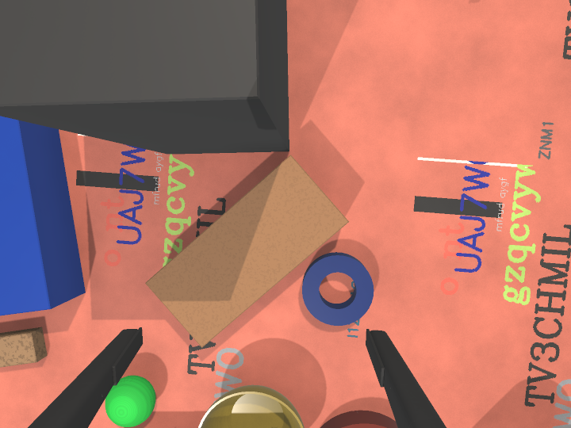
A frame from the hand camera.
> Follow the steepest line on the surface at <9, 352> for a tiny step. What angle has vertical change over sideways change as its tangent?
About 0°
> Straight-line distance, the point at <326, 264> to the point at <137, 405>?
About 7.9 in
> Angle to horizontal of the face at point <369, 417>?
About 90°
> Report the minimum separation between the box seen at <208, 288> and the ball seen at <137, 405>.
About 2.7 in
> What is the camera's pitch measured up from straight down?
About 4°
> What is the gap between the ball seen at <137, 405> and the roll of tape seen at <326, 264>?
About 6.1 in
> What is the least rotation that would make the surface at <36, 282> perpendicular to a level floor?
About 90°
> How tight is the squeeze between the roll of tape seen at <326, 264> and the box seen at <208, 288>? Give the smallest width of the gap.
About 0.4 in
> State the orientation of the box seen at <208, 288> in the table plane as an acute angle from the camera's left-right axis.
About 41°
